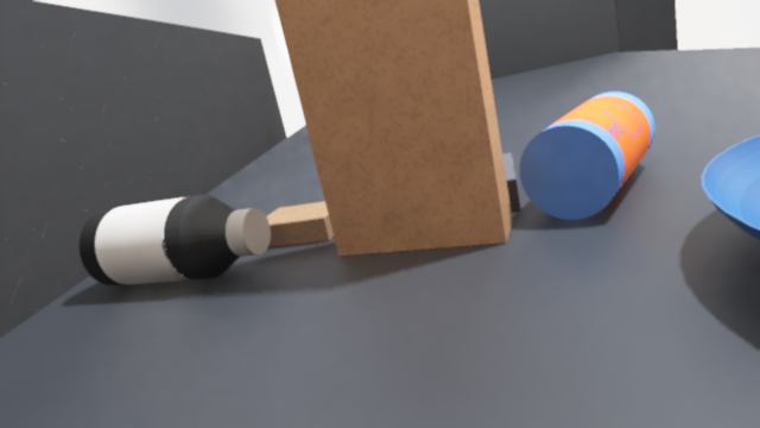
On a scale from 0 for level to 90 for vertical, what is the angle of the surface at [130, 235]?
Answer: 60°
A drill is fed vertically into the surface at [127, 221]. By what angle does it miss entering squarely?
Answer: 38°
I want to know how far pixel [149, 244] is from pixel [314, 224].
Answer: 10.9cm
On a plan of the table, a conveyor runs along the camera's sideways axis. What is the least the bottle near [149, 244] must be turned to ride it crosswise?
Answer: 68°
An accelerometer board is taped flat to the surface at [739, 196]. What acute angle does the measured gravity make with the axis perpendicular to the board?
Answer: 37°
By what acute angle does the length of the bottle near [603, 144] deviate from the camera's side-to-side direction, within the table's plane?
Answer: 55°
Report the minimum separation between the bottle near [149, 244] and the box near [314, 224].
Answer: 1.8cm
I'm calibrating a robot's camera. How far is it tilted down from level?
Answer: 15°
